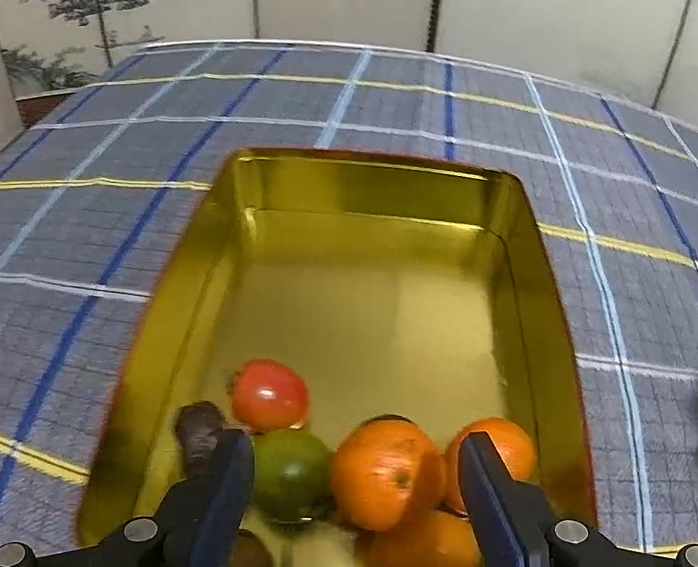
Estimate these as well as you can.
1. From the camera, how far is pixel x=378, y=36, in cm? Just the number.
88.6
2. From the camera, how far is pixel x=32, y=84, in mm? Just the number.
1238
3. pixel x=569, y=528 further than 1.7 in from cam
Yep
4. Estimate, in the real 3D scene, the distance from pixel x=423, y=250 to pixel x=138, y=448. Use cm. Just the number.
19.3
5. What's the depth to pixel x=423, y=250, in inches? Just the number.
11.0
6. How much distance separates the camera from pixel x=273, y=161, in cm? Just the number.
27.1
